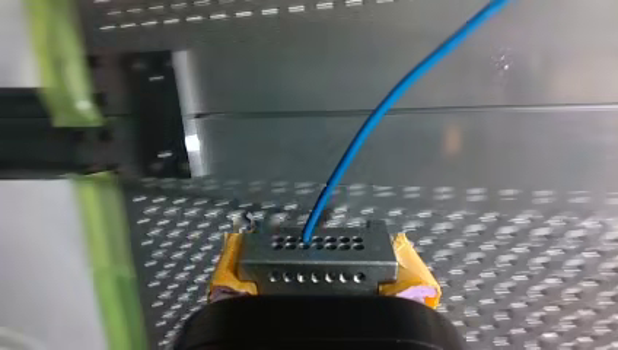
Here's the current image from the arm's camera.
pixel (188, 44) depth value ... 32.7 centimeters
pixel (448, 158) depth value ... 28.8 centimeters
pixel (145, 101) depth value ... 34.9 centimeters
